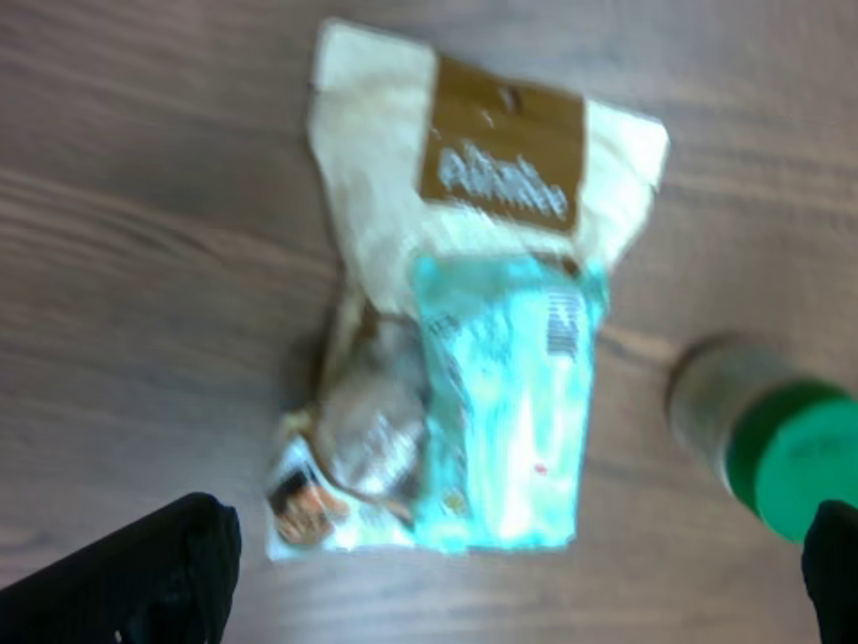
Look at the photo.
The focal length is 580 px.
- How far are the pincers' tips from the green-lidded jar located at (799,446)? Report lengths in m. Tell me briefly.
- About 0.178 m straight-line.
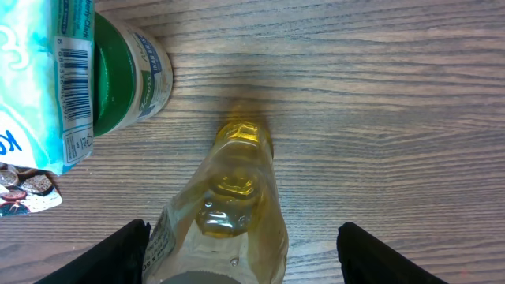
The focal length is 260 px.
- How far are the pincers' tips from the teal packet located at (46,26)? Report lengths in m. Tell me briefly.
- About 0.095 m straight-line.
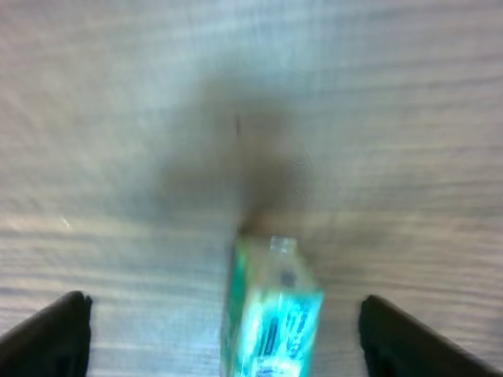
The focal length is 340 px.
- How far are the pincers' tips from the teal packet located at (275,298)? Report lengths in m. Tell me briefly.
- About 0.018 m straight-line.
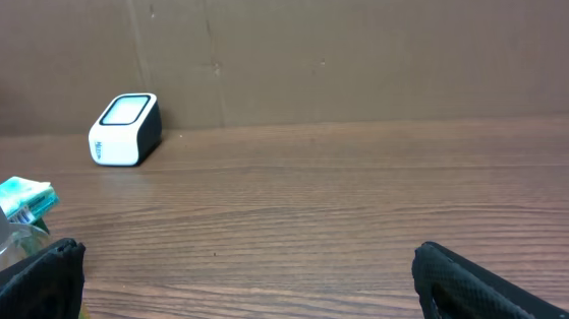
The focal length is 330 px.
- How far are the pincers' tips from the green packet located at (27,198)? Report lengths in m. Tell me briefly.
- About 0.272 m straight-line.
